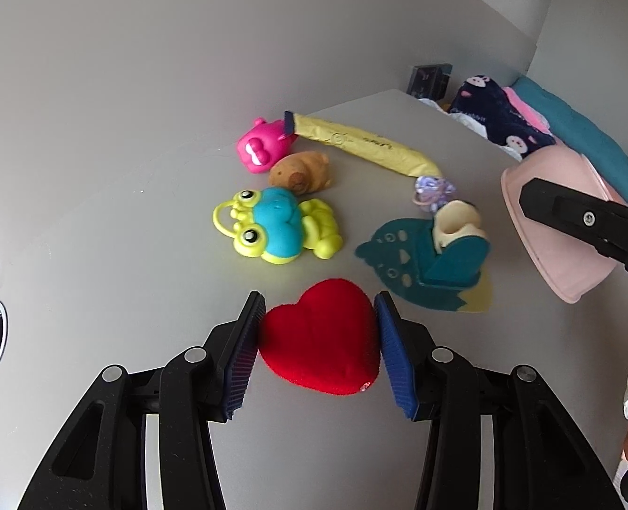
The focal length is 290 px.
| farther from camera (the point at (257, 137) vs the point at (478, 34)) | The point at (478, 34) |
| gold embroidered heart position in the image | No gold embroidered heart in this image |
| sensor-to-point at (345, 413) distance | 0.135 m |
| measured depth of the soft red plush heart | 0.097 m |
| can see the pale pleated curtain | No |
